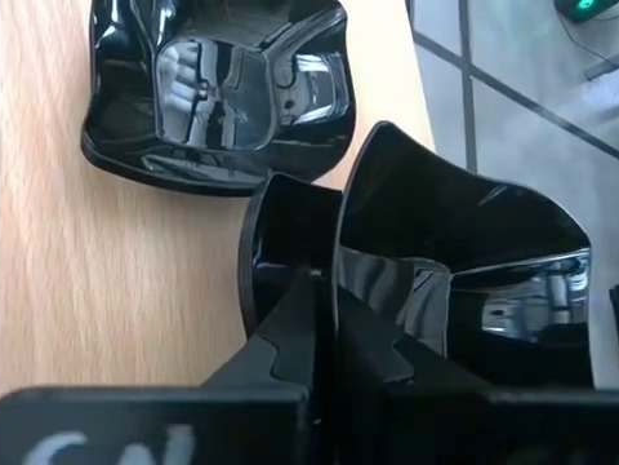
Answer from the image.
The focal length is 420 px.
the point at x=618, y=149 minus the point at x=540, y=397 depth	283 cm
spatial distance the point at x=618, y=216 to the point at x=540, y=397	319 cm
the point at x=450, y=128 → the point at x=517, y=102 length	64 cm
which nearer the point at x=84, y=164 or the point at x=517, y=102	The point at x=84, y=164
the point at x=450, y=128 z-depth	196 cm
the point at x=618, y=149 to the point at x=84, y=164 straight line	345 cm
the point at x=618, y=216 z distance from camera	267 cm
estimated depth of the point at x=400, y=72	22 cm
